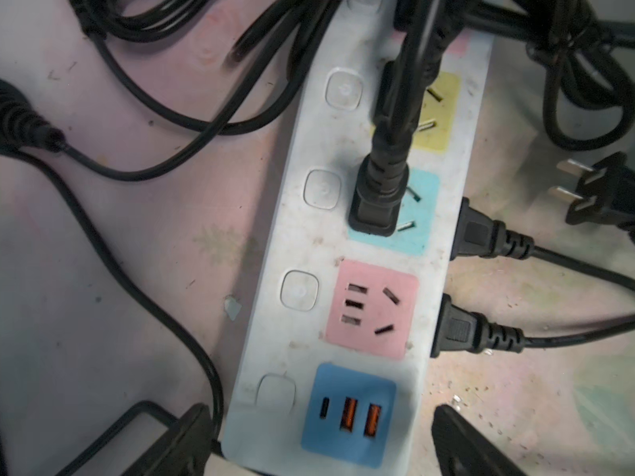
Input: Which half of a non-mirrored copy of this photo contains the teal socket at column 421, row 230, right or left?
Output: right
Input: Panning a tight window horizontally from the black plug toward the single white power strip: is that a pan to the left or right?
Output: left
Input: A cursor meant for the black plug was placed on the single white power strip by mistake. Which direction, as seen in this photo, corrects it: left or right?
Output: right
